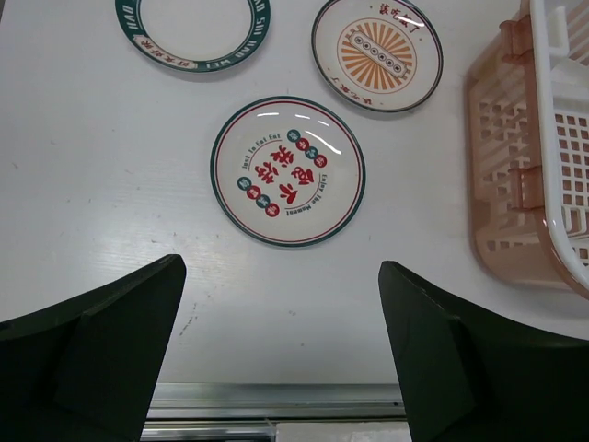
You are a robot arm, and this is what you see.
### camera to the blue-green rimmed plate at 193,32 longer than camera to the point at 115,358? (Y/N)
Y

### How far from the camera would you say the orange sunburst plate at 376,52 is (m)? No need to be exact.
That's 0.53m.

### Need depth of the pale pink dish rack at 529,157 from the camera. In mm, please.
Approximately 382mm.

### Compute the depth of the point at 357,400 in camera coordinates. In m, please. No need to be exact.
I'd say 0.44m.

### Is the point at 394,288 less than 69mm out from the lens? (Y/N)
N

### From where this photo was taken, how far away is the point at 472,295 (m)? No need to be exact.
The depth is 0.49m.

